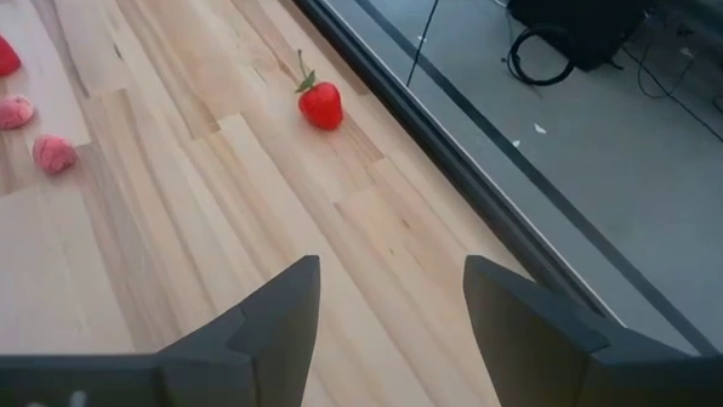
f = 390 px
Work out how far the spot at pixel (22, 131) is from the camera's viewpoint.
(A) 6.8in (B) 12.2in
B
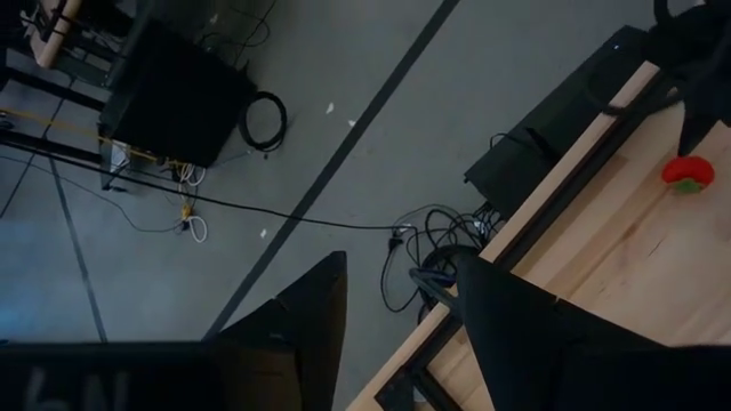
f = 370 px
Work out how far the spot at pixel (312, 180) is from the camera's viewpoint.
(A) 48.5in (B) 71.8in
B
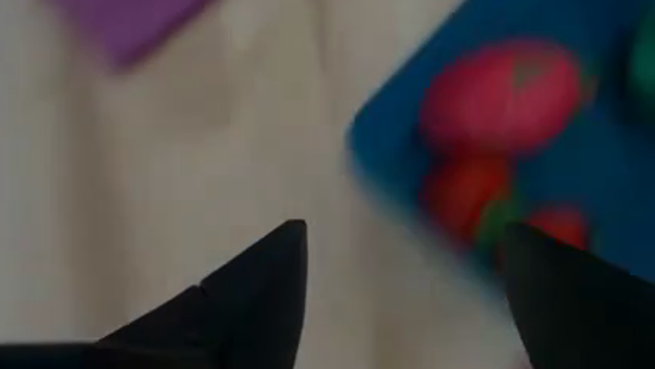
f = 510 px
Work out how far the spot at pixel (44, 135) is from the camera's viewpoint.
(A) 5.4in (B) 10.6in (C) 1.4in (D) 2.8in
B
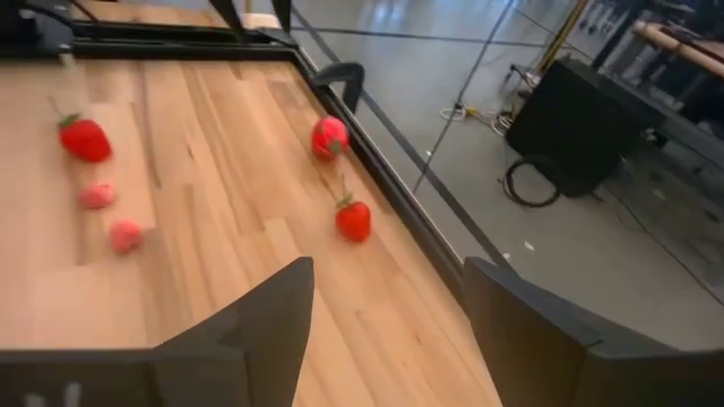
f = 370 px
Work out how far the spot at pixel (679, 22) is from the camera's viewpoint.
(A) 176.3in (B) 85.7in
B
